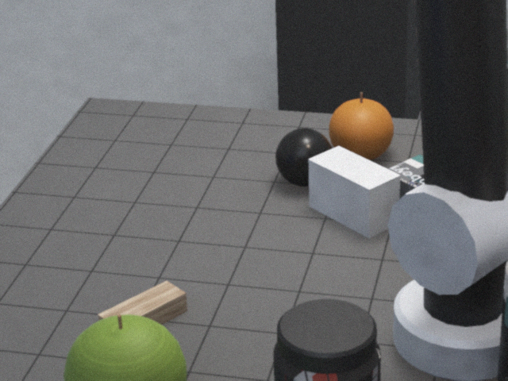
In three-dimensional space, how far apart are the ball located at (299, 154) and the jar located at (327, 343)?
~39.6 centimetres.

The jar located at (327, 343) or the ball located at (299, 154), which one's closer?
The jar.

Distance of point (52, 359) from the lens?
~91.5 centimetres.

Camera-to-block located at (352, 190) range?
~104.4 centimetres.

Give me the depth of point (383, 258).
~102.0 centimetres.

What's the z-distance of point (316, 371) from the camera?
~71.9 centimetres.

How far is point (421, 73) from where the picture was taken?
~81.0 centimetres.

Compute the depth of point (405, 36) in camera coordinates.
~245.4 centimetres.

